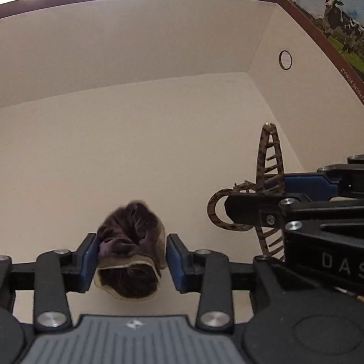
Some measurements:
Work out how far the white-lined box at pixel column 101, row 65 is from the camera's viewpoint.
approximately 0.238m
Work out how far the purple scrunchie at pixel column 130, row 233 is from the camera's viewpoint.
approximately 0.133m
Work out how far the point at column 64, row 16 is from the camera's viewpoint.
approximately 0.176m
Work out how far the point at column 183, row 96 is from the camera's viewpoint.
approximately 0.282m
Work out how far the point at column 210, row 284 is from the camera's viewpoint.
approximately 0.082m
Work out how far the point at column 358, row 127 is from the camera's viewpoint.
approximately 0.196m
